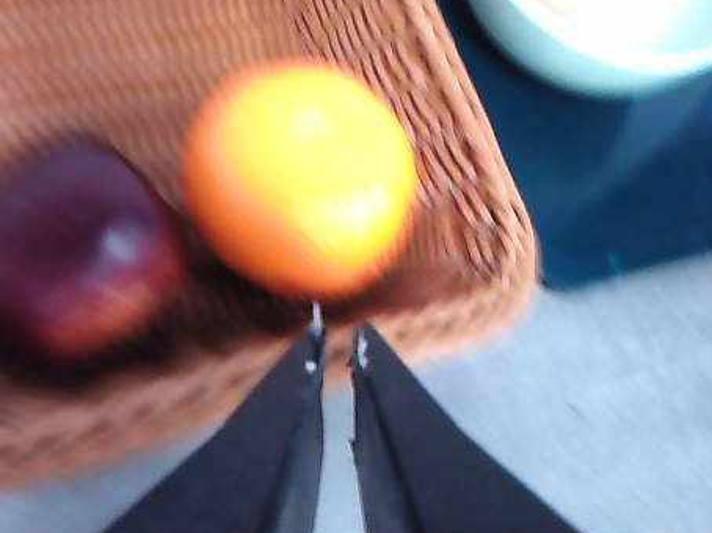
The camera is 10.2 inches above the table.
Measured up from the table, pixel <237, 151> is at 2.3 inches.
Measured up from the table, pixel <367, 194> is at 2.6 inches.
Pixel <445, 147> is 1.9 inches above the table.
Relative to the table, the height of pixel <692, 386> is 0.0 inches.
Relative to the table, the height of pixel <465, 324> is 2.6 inches.
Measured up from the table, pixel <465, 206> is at 2.0 inches.
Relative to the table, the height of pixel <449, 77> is 2.3 inches.
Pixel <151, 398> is 2.2 inches above the table.
